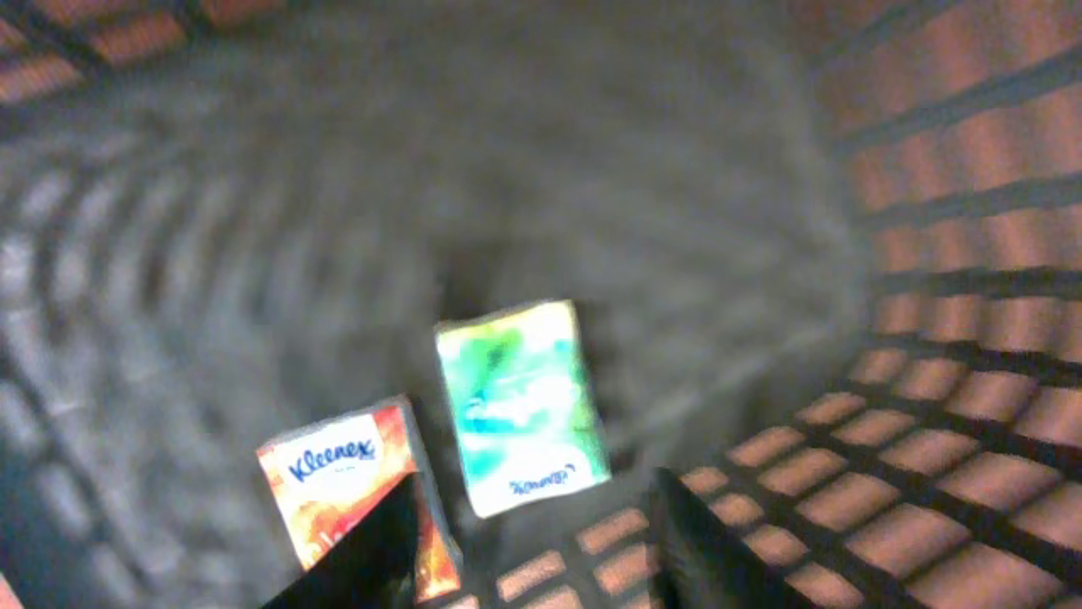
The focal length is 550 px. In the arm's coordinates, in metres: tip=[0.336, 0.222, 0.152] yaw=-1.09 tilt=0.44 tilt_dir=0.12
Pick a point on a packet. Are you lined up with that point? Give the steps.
Packet: at (528, 428)
Spot straight below the gripper: (488, 376)
Gap right in the picture ≈ 0.016 m
Gap up in the picture ≈ -0.021 m
Picture right, in the arm's axes = (cos(yaw), sin(yaw)) = (cos(-1.09), sin(-1.09)) = (0.462, -0.887)
Picture up, in the arm's axes = (-sin(yaw), cos(yaw)) = (0.887, 0.462)
Move = gap right * picture right + gap up * picture up = 0.016 * (0.462, -0.887) + (-0.021) * (0.887, 0.462) = (-0.011, -0.024) m
Goal = tip + move = (0.336, 0.222) + (-0.011, -0.024) = (0.325, 0.198) m
Distance to move = sqrt((-0.011)^2 + (-0.024)^2) = 0.026 m
Lined up (within 0.02 m)? 0.026 >= 0.02, so no
